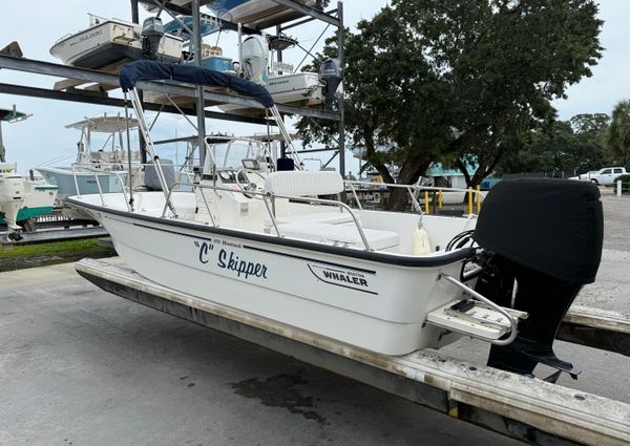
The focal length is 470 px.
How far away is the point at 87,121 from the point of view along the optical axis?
540 inches

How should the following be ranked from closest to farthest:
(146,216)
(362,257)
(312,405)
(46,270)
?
(362,257) → (312,405) → (146,216) → (46,270)

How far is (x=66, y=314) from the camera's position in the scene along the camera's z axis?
552cm

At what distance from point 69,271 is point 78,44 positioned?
3.94 meters

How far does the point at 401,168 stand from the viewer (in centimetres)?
1883

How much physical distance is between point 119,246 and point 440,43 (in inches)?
567

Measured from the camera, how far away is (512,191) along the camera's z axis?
248cm

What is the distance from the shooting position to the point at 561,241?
2303mm

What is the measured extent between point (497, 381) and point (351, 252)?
3.17 feet

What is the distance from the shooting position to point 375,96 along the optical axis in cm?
1576

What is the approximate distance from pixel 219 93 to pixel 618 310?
766cm

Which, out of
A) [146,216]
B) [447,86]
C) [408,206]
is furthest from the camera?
[408,206]

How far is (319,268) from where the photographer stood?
2.83 metres

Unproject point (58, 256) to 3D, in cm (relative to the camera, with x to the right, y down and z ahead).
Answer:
(-508, 66, 938)

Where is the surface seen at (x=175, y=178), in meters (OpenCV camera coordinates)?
(-1.85, -0.59, 6.29)

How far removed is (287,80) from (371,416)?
9662 millimetres

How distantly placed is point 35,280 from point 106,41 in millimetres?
4051

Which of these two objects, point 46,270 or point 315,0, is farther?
point 315,0

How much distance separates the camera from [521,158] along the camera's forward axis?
4872 centimetres

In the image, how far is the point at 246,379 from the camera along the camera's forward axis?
3719 millimetres

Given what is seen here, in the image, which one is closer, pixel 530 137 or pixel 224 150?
pixel 224 150

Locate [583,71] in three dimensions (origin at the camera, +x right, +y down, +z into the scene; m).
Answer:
(8.85, -4.99, 15.64)
